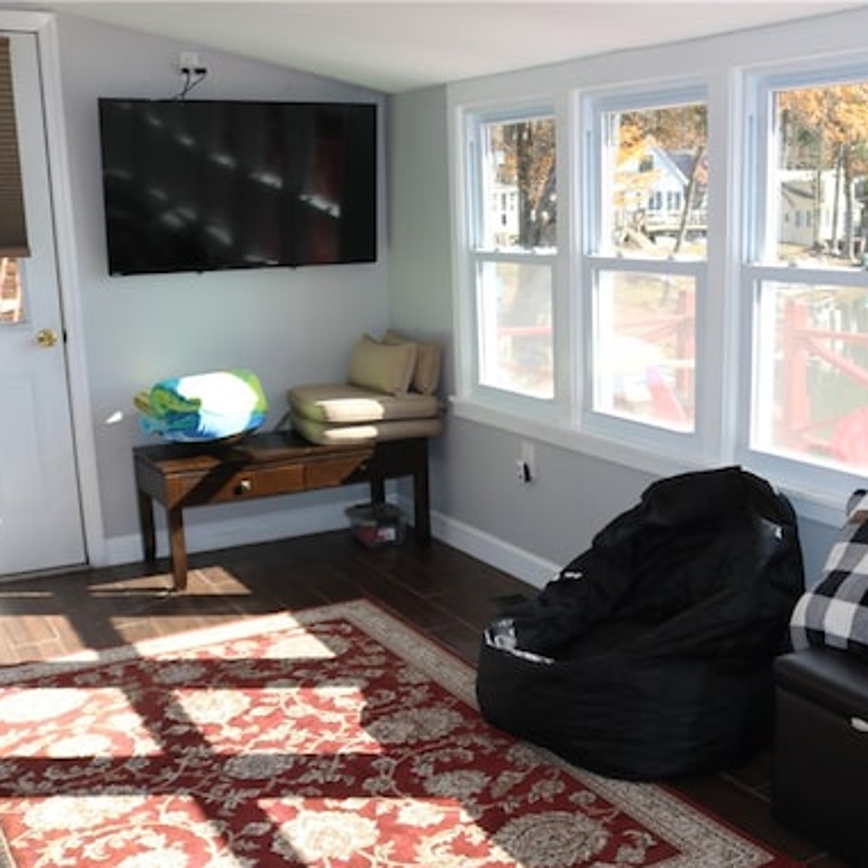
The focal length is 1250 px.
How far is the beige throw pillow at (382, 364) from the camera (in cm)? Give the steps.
Endpoints: (350, 360), (415, 369)
Real size ≈ 28.6 cm
Size in the image = √((415 − 350)² + (369 − 360)²) = 66 px
Depth = focal length × real size / size in the image = 1250 × 28.6 / 66 = 541.7 cm
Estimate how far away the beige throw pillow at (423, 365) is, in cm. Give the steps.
Endpoints: (413, 336), (413, 392)
Real size ≈ 24.0 cm
Size in the image = 392 − 336 = 56 px
Depth = focal length × real size / size in the image = 1250 × 24.0 / 56 = 535.7 cm
